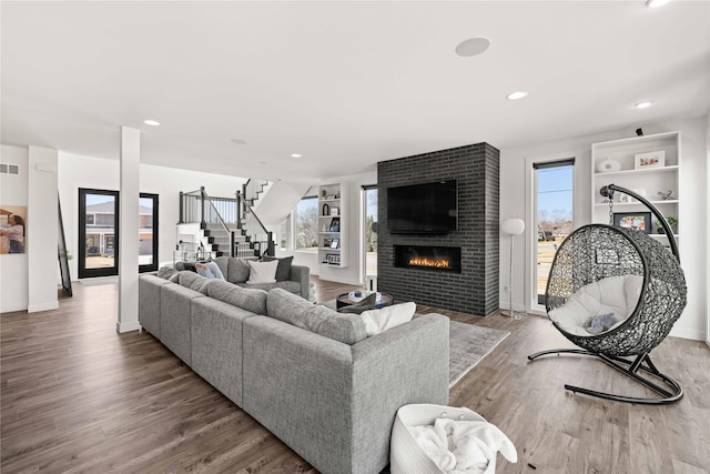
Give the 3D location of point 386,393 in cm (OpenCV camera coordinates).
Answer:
(16, 80, 165)

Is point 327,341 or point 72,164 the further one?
point 72,164

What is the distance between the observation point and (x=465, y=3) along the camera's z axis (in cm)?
181

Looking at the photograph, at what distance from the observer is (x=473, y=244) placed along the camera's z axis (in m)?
4.82

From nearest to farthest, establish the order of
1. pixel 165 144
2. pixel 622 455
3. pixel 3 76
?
1. pixel 622 455
2. pixel 3 76
3. pixel 165 144

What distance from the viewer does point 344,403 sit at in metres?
1.50

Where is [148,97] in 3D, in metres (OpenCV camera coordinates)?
(-1.95, -1.32, 3.04)

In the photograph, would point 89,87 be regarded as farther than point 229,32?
Yes

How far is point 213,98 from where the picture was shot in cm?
309

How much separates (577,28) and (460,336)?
304 centimetres

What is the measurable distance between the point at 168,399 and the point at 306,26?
110 inches

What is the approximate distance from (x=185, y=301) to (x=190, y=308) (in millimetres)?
123

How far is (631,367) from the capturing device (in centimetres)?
277

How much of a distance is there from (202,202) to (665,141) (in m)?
9.15

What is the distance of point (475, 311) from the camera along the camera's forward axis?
4.75 metres

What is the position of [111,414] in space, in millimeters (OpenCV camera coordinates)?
(-1673, 1220, 2211)

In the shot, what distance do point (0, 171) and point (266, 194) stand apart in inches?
193

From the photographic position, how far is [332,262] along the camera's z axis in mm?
7660

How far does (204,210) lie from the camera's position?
8.66 meters

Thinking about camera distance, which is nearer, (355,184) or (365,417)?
(365,417)

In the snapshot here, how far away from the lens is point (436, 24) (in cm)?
199

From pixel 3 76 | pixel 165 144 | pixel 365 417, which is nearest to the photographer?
pixel 365 417

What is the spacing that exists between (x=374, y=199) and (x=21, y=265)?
20.1 ft
